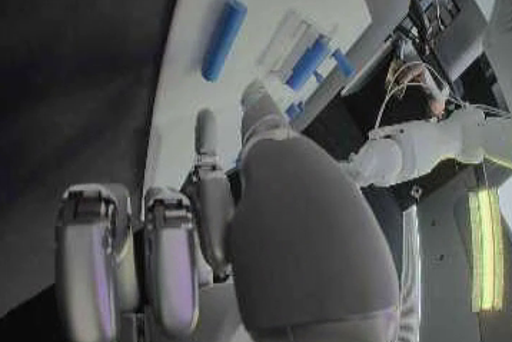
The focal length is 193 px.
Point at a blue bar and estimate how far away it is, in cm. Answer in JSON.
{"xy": [225, 36], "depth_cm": 10.9}
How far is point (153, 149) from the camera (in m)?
0.18
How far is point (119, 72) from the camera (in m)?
0.10
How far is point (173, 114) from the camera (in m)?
0.16
